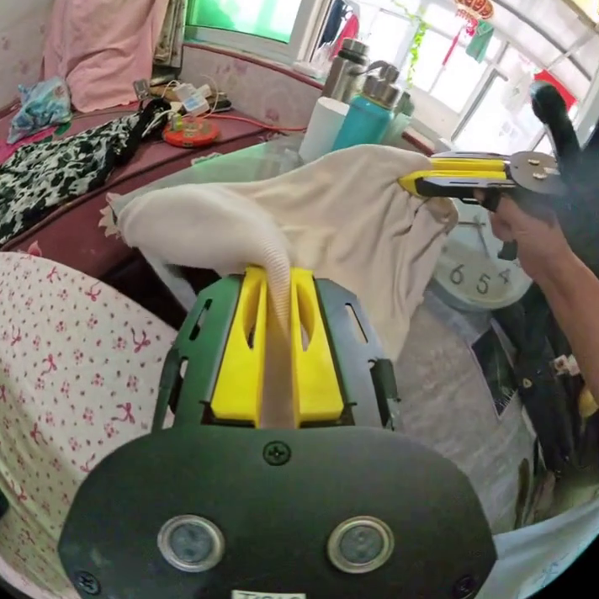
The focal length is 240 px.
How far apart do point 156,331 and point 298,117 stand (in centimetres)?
67.3

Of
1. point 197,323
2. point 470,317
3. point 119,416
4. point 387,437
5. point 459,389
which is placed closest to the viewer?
point 387,437

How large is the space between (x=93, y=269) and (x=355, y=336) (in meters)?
0.327

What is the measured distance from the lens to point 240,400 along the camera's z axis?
0.066 m

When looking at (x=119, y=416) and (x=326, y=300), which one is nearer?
(x=326, y=300)

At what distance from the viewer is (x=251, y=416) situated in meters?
0.063

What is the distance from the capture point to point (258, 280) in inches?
4.24

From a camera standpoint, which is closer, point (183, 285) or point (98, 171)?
point (183, 285)

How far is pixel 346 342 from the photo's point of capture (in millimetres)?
84

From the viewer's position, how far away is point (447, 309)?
278 mm

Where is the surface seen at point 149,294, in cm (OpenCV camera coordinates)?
(-17.1, -0.2, 23.8)

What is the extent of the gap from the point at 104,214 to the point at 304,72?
2.069ft

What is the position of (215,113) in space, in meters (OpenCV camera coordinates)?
(-0.260, -0.584, 0.572)

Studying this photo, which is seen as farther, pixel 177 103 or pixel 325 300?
pixel 177 103

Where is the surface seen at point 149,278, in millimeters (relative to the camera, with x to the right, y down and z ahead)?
(-177, -21, 245)

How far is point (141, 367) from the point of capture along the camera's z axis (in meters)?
0.169

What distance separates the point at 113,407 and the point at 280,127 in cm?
76.8

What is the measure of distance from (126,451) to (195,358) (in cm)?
3.7

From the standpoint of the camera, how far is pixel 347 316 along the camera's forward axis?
9.4cm

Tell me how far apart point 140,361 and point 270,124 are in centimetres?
74.5

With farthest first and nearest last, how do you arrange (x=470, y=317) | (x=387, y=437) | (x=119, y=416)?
(x=470, y=317) > (x=119, y=416) > (x=387, y=437)

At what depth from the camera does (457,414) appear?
0.212 meters

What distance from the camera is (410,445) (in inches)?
2.08
